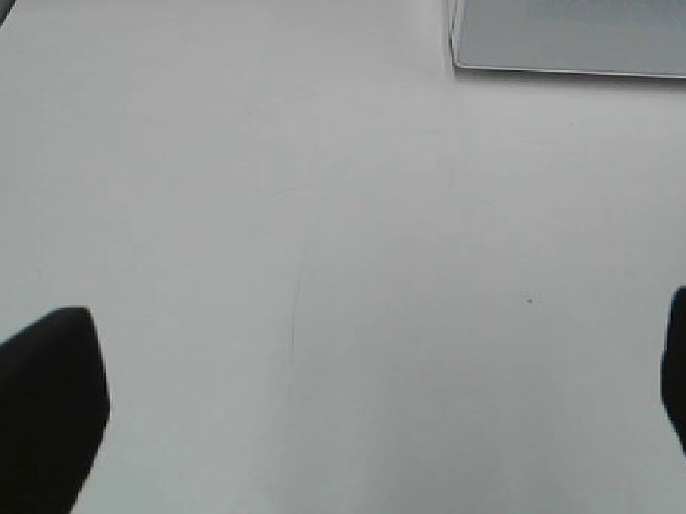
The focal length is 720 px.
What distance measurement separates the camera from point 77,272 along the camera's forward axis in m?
0.440

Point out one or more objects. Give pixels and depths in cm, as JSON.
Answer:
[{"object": "bare white table", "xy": [288, 174], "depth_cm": 48.2}]

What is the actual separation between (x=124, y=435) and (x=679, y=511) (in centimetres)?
27.7

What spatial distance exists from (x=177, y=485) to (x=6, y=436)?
28.7 centimetres

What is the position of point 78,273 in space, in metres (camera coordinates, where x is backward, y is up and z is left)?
(-0.439, -0.009, 0.154)

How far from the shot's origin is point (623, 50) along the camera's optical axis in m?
0.497

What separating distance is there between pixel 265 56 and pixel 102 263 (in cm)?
20.7

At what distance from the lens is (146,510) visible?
1.189 feet

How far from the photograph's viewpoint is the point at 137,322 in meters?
0.420

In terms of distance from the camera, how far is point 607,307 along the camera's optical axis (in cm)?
42.2

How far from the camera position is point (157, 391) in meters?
0.397

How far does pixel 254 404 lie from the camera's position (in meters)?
0.391

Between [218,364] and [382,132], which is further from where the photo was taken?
[382,132]

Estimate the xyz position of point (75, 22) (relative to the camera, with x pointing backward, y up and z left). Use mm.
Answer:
(-572, 184, 208)

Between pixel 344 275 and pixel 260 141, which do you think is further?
pixel 260 141

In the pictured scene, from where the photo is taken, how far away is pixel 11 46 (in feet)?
1.824

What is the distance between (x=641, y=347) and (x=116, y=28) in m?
0.444

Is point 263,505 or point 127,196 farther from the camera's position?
point 127,196
